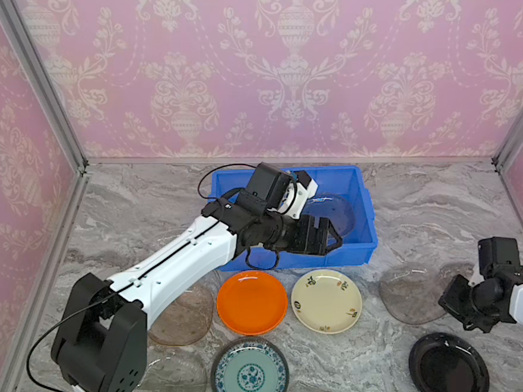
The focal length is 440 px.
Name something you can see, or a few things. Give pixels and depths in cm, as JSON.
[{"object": "blue patterned ceramic plate", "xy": [250, 377], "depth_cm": 85.8}]
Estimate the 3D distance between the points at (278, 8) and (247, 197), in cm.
47.6
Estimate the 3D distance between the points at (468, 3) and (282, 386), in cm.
86.6
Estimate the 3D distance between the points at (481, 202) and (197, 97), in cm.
77.8
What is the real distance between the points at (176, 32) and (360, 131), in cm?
53.9
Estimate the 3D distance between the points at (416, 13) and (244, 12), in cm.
36.7
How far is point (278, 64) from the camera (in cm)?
104.1
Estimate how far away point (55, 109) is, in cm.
110.6
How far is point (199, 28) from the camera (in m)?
0.973
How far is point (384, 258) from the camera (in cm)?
103.8
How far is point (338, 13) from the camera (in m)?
0.942
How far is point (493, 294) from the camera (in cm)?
67.3
